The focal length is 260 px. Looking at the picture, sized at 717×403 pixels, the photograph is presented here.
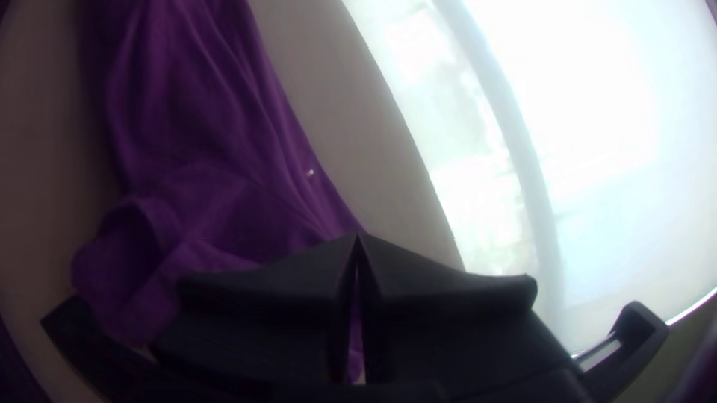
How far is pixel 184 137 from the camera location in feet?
0.377

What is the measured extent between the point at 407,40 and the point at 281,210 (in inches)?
19.36

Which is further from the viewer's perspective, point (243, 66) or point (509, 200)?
point (509, 200)

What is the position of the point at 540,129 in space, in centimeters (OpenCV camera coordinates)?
(35.8, -8.2, 41.1)

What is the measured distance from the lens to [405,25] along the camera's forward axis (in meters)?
0.491

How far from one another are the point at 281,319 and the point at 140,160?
11.9 centimetres

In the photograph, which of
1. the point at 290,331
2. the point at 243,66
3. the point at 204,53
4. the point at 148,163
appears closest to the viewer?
the point at 290,331

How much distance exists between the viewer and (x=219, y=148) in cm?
12.8

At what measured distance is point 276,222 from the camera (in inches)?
5.51

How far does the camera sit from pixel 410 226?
0.328m

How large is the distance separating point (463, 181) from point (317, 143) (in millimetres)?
386

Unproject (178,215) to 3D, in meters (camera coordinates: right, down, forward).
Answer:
(-0.083, 0.020, 0.096)

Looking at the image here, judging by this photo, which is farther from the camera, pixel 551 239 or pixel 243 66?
pixel 551 239

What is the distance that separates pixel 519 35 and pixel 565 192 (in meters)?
0.333

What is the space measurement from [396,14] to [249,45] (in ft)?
1.421

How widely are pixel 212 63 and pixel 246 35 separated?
6.2cm

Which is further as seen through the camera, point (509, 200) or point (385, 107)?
point (509, 200)

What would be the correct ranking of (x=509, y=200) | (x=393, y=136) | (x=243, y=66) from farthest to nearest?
1. (x=509, y=200)
2. (x=393, y=136)
3. (x=243, y=66)

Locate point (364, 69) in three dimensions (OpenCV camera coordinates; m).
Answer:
(0.007, -0.154, 0.368)

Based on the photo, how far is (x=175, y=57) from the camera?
0.117m

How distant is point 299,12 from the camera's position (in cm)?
29.3

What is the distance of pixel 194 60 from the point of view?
128mm

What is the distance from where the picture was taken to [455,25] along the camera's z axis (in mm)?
439
